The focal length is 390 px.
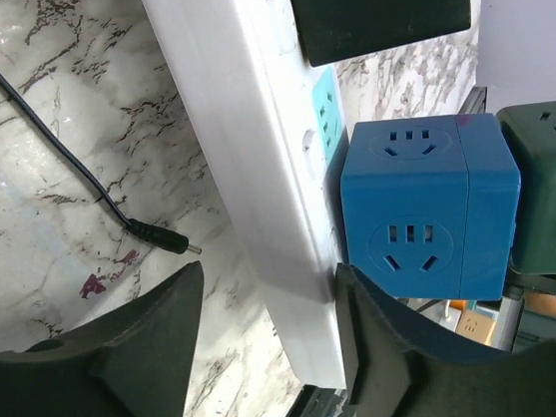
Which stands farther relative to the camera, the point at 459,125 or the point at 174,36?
the point at 459,125

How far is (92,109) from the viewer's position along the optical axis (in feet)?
0.430

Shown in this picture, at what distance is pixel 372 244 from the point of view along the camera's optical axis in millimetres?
147

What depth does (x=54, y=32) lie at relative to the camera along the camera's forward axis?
11.8cm

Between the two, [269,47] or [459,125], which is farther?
[459,125]

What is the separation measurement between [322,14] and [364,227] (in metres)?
0.073

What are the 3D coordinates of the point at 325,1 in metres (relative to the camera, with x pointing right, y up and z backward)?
(0.014, 0.059, -0.113)

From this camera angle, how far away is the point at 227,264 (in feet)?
0.663

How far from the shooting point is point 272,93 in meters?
0.108

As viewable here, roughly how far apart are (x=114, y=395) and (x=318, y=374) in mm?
112

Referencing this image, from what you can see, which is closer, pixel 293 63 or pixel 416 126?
pixel 293 63

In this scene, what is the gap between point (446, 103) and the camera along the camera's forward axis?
486 mm

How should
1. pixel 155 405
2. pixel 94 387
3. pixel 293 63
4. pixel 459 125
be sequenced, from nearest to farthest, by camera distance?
1. pixel 94 387
2. pixel 155 405
3. pixel 293 63
4. pixel 459 125

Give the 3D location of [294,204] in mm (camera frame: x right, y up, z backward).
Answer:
(5, 1, -123)

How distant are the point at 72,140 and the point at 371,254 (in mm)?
112

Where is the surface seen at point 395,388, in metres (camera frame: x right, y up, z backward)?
(0.023, -0.035, -0.073)

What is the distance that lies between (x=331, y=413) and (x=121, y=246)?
0.308 m

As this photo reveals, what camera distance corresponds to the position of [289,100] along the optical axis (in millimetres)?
118

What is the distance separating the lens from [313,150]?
131mm

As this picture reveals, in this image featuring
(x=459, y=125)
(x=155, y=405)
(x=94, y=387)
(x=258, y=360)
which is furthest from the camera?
(x=258, y=360)

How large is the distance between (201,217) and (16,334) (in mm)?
82

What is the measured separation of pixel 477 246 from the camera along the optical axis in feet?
0.449

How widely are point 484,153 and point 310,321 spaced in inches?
3.46
